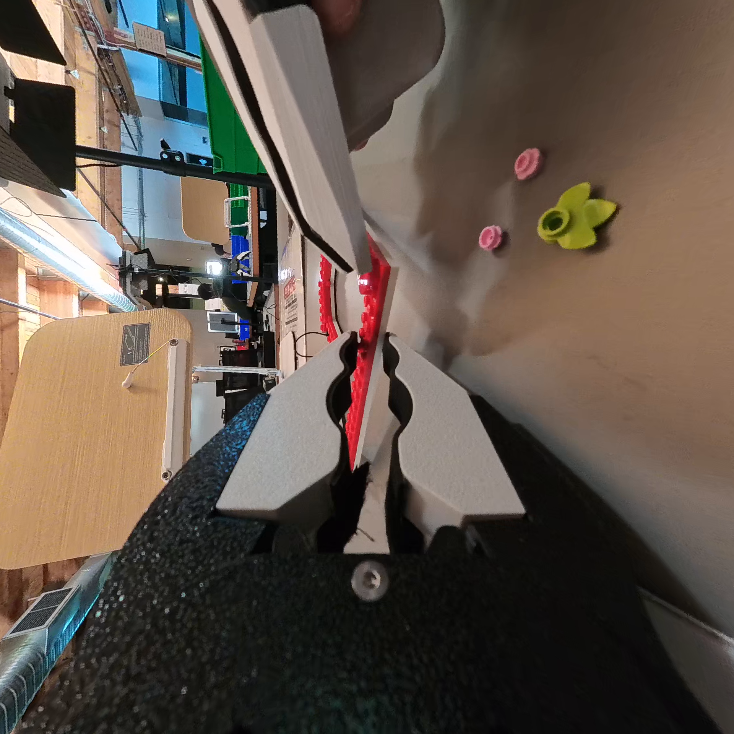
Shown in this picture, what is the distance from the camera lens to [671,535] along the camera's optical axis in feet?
0.208

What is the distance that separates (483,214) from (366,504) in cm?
18.9

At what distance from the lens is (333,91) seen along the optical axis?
78 millimetres

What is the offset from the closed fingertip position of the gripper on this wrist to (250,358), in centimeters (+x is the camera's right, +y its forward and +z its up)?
(-132.2, 333.2, 7.8)

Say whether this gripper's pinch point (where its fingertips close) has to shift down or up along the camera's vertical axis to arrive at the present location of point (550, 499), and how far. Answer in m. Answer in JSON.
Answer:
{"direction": "down", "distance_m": 0.044}

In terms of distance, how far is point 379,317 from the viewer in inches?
4.93

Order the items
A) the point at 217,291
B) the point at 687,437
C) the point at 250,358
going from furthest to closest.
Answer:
the point at 250,358 > the point at 217,291 > the point at 687,437

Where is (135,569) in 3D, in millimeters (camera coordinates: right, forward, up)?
(-41, 54, -36)

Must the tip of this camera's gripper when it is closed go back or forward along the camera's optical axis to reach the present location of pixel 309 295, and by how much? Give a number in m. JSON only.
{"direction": "forward", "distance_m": 0.214}

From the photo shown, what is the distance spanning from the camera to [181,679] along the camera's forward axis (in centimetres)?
4.0

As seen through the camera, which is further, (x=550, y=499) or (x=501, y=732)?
(x=550, y=499)

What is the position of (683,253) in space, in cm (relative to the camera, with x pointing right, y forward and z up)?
(6.3, 6.1, 2.2)

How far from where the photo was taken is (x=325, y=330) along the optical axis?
271mm

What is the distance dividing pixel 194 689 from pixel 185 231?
6.572 feet

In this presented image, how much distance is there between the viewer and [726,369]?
5.6 centimetres

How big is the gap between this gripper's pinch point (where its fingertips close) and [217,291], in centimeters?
332.8

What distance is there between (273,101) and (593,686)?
4.97 inches

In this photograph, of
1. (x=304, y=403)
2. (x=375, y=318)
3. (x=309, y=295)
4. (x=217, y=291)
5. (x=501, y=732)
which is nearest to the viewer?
(x=501, y=732)

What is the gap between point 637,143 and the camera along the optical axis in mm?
67

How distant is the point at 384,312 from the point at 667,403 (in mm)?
87

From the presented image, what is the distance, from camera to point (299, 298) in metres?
0.413

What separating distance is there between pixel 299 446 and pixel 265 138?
4.23 inches

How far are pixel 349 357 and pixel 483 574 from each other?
8.8cm

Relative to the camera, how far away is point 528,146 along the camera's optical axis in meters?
0.092

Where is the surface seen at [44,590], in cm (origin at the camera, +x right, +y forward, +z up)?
(-401.5, 383.4, -277.7)

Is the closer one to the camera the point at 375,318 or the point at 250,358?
the point at 375,318

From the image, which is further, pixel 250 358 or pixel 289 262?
pixel 250 358
